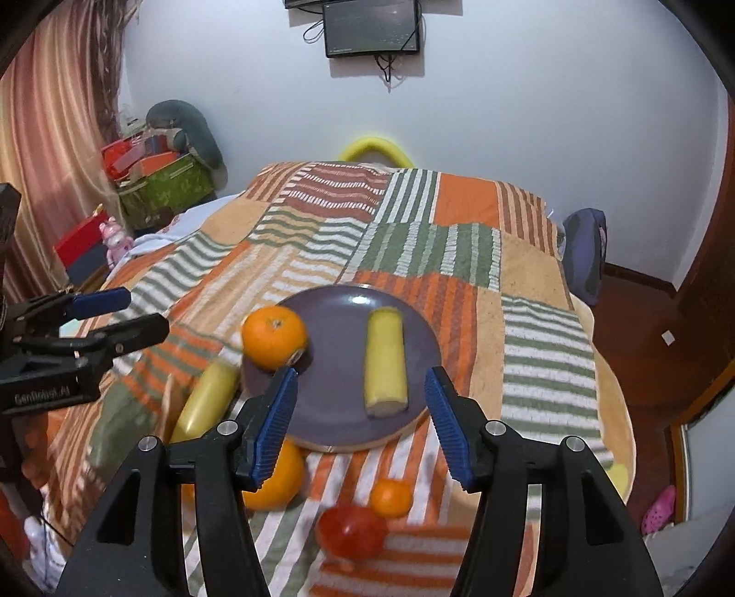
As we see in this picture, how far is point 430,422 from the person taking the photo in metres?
0.23

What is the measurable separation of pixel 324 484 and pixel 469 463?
17.4cm

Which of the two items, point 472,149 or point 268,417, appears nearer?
point 268,417

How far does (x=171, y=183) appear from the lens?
1.17 metres

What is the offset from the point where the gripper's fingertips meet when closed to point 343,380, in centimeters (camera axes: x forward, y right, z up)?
(13.3, -1.6, -3.5)

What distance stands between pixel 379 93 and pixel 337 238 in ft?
3.26

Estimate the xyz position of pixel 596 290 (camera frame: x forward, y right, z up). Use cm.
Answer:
(98.0, 110.7, 6.3)

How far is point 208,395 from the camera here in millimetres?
225

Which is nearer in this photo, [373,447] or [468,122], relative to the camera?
[373,447]

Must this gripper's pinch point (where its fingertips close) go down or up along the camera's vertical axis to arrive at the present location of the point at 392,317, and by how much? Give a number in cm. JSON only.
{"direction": "up", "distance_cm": 2.4}

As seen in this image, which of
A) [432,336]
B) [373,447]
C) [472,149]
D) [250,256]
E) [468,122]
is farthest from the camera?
[472,149]

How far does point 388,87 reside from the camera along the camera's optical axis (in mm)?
962

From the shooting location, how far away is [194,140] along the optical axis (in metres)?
1.17

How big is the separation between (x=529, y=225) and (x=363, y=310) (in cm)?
34.4

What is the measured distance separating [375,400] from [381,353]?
0.147 feet

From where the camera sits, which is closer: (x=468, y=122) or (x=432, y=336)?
(x=432, y=336)

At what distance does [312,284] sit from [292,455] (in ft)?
0.76

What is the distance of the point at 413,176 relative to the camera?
1.809 ft

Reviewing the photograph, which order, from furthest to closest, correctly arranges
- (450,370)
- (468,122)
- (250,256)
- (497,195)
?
(468,122) → (497,195) → (250,256) → (450,370)

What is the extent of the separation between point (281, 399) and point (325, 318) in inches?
8.69

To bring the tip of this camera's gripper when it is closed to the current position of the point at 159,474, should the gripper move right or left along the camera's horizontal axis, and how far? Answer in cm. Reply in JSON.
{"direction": "left", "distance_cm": 5.4}

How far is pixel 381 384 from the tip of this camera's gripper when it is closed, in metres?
0.10

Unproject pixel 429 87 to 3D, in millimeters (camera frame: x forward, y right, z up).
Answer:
(915, 298, 918)

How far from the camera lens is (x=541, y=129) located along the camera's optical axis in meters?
0.88

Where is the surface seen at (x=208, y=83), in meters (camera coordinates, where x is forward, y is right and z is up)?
(1.031, -0.824, 1.208)

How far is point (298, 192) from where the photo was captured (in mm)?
514

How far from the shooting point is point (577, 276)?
3.224 feet
